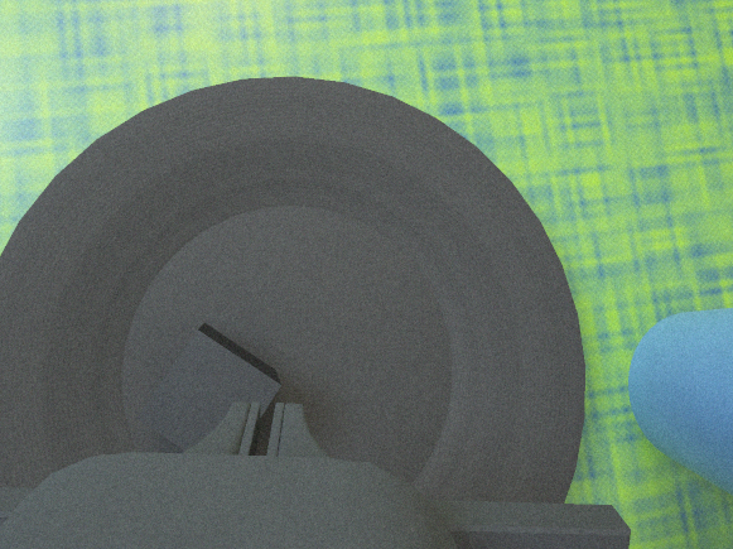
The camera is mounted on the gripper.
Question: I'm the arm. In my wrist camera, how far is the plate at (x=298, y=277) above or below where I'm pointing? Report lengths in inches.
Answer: 0.4 up

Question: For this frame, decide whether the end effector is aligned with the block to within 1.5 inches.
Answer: yep

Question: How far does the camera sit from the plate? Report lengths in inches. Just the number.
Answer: 8.0

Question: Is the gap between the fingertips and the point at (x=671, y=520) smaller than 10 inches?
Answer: yep

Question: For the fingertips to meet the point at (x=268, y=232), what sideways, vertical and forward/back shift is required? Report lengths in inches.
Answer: 0.3 to the left, then 1.0 up, then 3.3 forward

